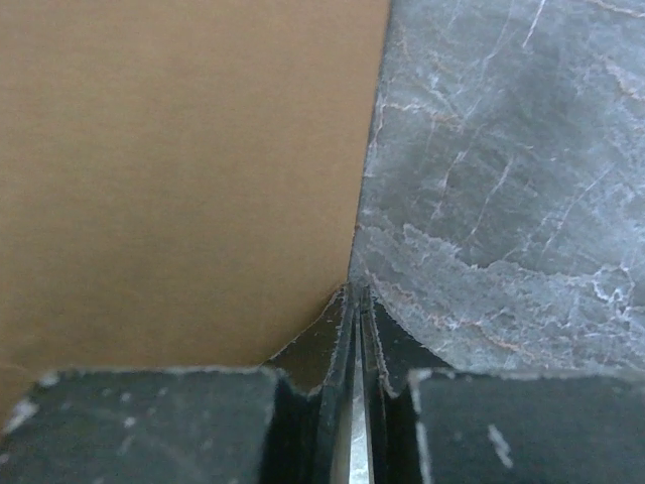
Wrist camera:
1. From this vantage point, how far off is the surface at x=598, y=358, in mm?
122 mm.
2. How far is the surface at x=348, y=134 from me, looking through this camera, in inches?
5.8 in.
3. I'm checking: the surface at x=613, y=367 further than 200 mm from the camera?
No.
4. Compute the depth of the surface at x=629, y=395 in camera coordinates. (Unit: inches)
1.2 in.
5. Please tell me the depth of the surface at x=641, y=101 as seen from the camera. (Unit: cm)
11.4 cm.
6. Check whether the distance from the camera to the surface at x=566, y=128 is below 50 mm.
No.
